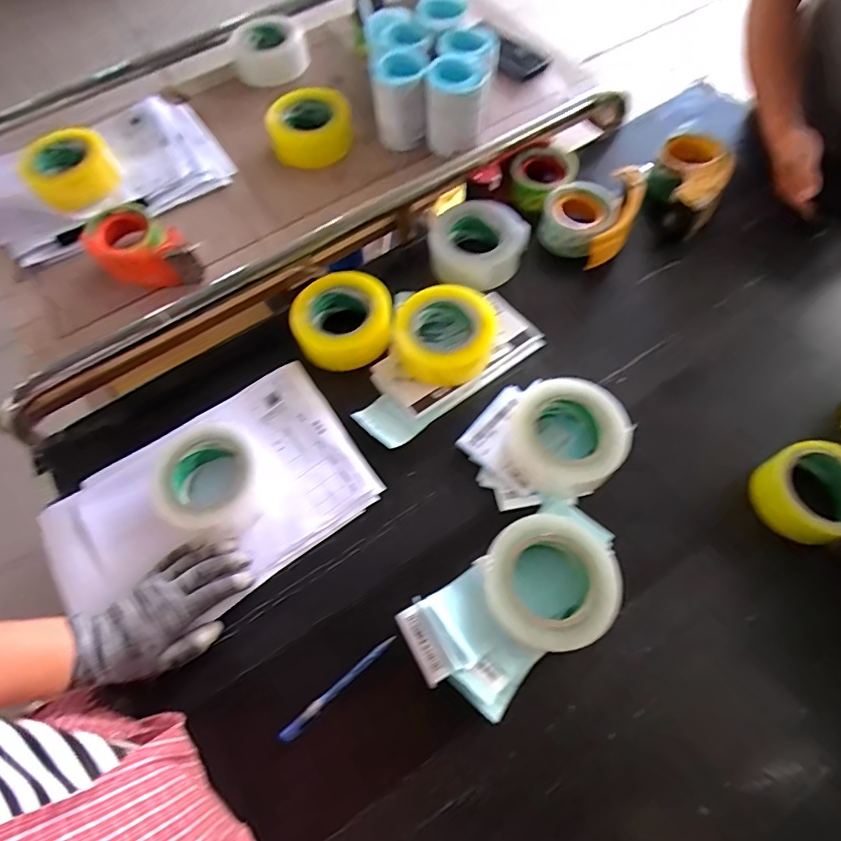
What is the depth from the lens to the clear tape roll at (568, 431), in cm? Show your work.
Edges: (504, 438), (632, 438)
Actual size parallel to the image plane ≈ 14.2 cm
Apparent size = 632 − 504 = 128 px
Focal length ≈ 500 px
Depth = focal length × actual size ÷ apparent size = 500 × 14.2 ÷ 128 = 55.5 cm
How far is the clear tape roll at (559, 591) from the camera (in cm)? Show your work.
Edges: (482, 583), (622, 583)
Actual size parallel to the image plane ≈ 13.8 cm
Apparent size = 622 − 482 = 140 px
Depth = focal length × actual size ÷ apparent size = 500 × 13.8 ÷ 140 = 49.3 cm
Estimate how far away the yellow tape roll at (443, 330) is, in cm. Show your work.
Edges: (390, 336), (496, 336)
Actual size parallel to the image plane ≈ 13.2 cm
Apparent size = 496 − 390 = 106 px
Depth = focal length × actual size ÷ apparent size = 500 × 13.2 ÷ 106 = 62.3 cm
